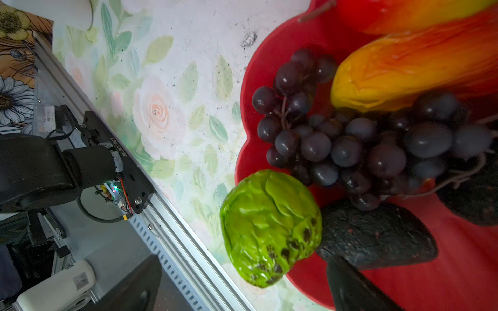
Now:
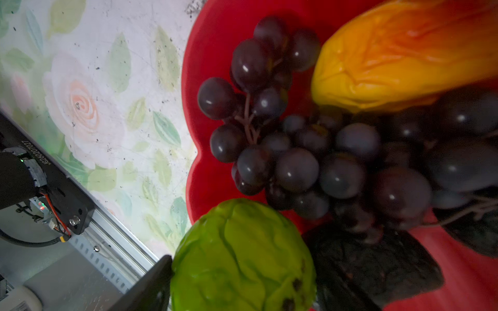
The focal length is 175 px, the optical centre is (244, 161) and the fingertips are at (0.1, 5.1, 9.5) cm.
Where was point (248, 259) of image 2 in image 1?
[283, 203]
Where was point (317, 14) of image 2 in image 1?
[335, 46]
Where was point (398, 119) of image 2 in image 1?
[394, 116]
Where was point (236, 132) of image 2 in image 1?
[276, 121]
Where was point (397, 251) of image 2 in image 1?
[394, 220]
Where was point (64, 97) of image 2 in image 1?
[146, 106]
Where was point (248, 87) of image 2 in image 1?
[285, 92]
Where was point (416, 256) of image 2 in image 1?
[410, 227]
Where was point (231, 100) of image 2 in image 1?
[273, 100]
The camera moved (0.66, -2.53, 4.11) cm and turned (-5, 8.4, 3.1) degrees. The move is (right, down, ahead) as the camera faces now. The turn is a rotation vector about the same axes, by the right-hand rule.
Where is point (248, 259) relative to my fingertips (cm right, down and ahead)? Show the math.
In image 1: (283, 203)
Lens distortion: small
Corrected for the turn = (283, 203) rotated by (5, -8.4, -3.1) degrees = (258, 185)
Disparity in y = 185 - 259 = -74 px
Pixels from centre = 185 - 161 = 24 px
Depth = (focal length * move down - pixels from centre * move ahead) / disparity = (175 * (-2.53) - 24 * 4.11) / (-74) = (-442.75 - 98.64) / (-74) = -541.39 / (-74) = 7.3 cm
Right of the camera ≈ 0.2 cm
Down from the camera ≈ 3.8 cm
From the fingertips = (right, down, depth) - fingertips = (0.2, 3.8, 7.3) - (0.1, 5.1, 9.5) = (0.1, -1.3, -2.2) cm
Between the fingers? no
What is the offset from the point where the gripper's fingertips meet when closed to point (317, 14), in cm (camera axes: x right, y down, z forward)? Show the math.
In image 1: (335, 46)
Lens distortion: small
Corrected for the turn = (335, 46) rotated by (5, -8.4, -3.1) degrees = (302, 27)
Disparity in x = 302 - 317 = -15 px
Pixels from centre = 302 - 244 = 58 px
Depth = (focal length * move right - pixels from centre * move ahead) / disparity = (175 * 0.66 - 58 * 4.11) / (-15) = (115.5 - 238.38) / (-15) = -122.88 / (-15) = 8.2 cm
Right of the camera ≈ 3.4 cm
Down from the camera ≈ -6.5 cm
From the fingertips = (right, down, depth) - fingertips = (3.4, -6.5, 8.2) - (0.1, 5.1, 9.5) = (3.3, -11.6, -1.3) cm
Between the fingers? no
